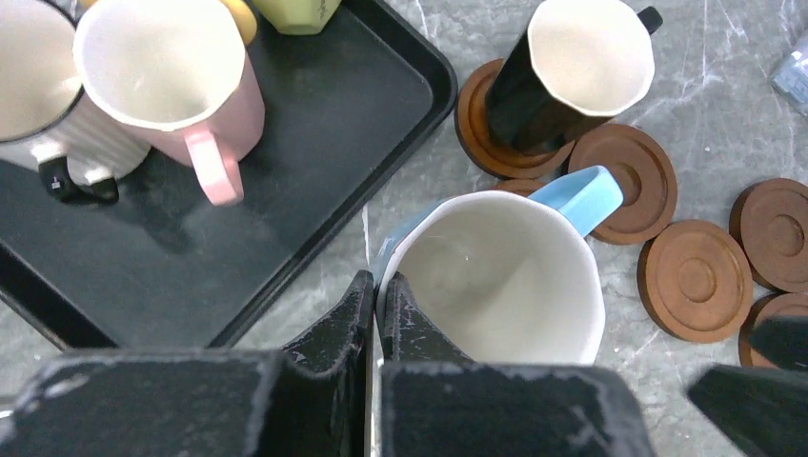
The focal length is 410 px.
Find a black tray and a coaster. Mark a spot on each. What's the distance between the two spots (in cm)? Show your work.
Black tray: pixel (158, 270), depth ≈ 29.9 cm
Coaster: pixel (694, 275), depth ≈ 36.7 cm
Offset in the image plane ≈ 44.1 cm
Depth offset = 36.7 − 29.9 = 6.8 cm
Straight-line distance = √(offset in the image plane² + depth offset²) = √(44.1² + 6.8²) = 44.6 cm
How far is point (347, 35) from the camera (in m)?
0.350
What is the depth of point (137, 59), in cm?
21.9
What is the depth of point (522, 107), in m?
0.268
